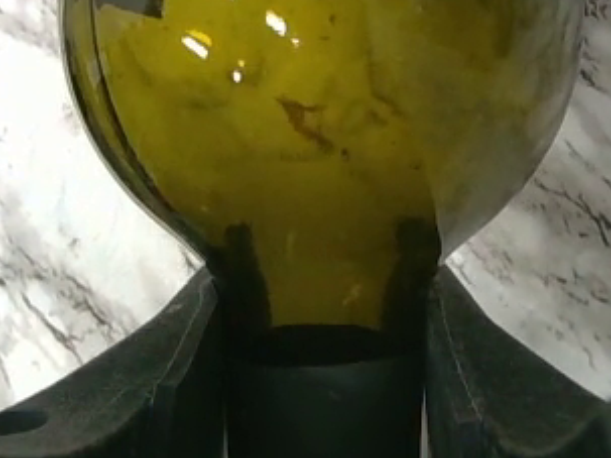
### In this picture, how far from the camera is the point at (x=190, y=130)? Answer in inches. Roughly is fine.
4 in

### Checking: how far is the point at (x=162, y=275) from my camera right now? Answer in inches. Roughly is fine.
11 in

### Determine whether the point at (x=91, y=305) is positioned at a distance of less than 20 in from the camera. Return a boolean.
true

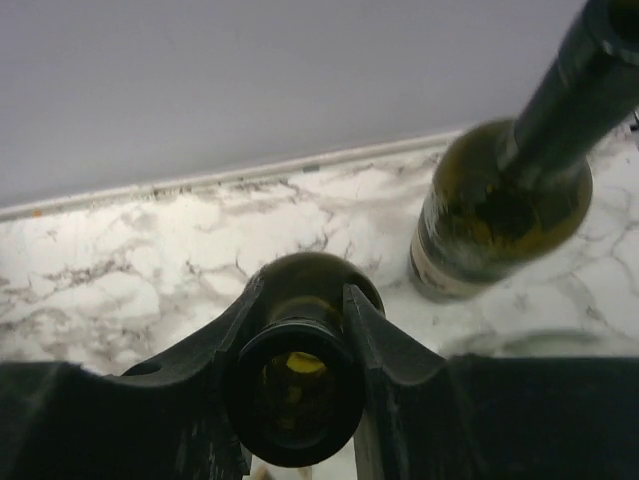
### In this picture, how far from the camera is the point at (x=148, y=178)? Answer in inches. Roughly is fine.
17 in

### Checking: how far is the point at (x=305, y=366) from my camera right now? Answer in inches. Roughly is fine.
4 in

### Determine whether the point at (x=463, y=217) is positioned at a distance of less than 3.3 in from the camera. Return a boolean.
false

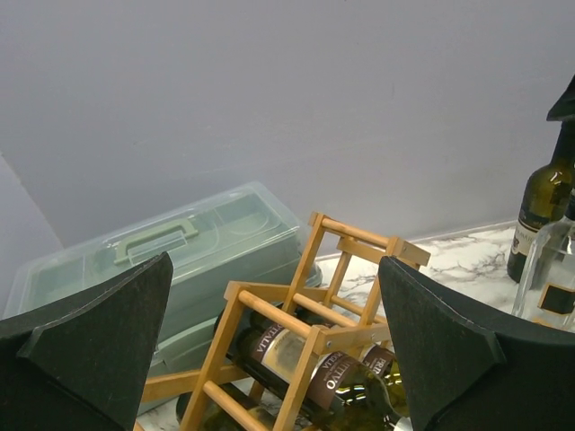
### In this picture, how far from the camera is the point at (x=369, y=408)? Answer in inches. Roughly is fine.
13 in

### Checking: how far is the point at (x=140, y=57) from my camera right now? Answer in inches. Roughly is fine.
21 in

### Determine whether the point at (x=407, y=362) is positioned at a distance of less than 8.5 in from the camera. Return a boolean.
true

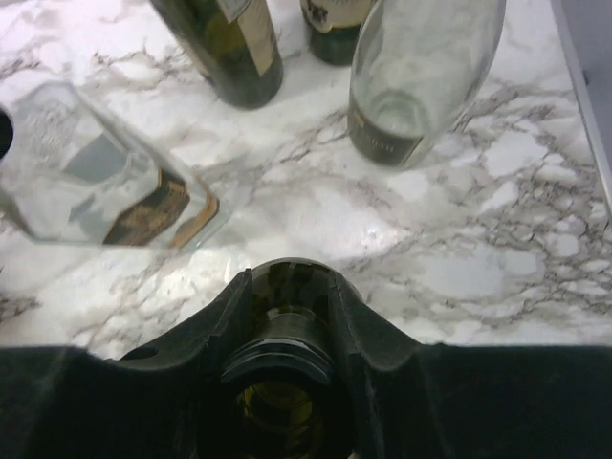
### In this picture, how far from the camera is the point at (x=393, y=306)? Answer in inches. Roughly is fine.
14 in

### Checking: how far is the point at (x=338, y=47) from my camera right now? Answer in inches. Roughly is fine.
13 in

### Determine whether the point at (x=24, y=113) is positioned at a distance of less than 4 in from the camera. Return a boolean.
false

